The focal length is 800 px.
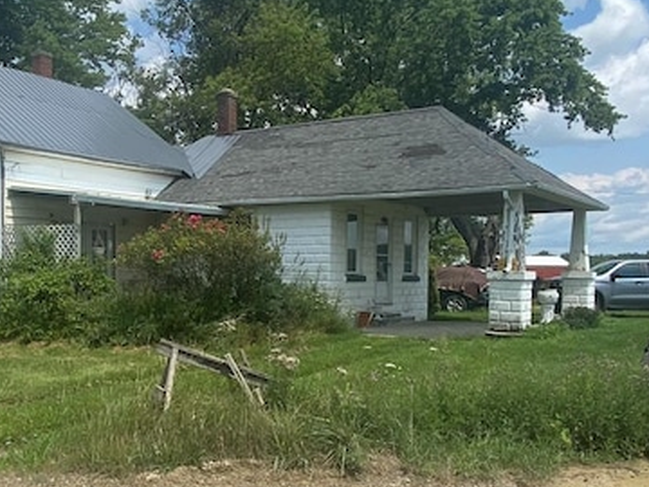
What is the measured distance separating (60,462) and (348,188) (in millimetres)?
12728

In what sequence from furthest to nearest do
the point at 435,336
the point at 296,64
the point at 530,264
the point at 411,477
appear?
1. the point at 530,264
2. the point at 296,64
3. the point at 435,336
4. the point at 411,477

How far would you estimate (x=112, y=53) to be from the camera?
47.5 m

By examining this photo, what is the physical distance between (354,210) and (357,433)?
13288 mm

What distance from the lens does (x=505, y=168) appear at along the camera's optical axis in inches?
668

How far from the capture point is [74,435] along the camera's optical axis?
635cm

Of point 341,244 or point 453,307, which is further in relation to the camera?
point 453,307

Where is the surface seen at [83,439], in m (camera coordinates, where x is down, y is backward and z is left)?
(1.57, -6.21, 1.93)

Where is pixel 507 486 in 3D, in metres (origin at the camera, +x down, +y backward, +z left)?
(1.74, -5.85, -1.30)

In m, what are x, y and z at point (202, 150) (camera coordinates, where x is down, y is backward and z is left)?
(-2.95, -25.40, 3.88)

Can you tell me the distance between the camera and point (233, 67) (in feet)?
135

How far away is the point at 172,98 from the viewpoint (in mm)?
41365

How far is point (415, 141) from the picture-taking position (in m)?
19.9

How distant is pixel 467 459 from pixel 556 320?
12732mm

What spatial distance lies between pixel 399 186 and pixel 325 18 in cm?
2337

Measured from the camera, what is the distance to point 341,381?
9.31 m

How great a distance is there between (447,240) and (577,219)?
2299 centimetres

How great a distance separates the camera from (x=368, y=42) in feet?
126

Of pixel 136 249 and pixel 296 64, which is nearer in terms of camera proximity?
pixel 136 249

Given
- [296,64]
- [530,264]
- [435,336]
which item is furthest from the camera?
[530,264]

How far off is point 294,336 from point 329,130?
9.15 metres

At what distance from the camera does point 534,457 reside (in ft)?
20.8

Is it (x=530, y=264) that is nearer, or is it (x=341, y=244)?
(x=341, y=244)
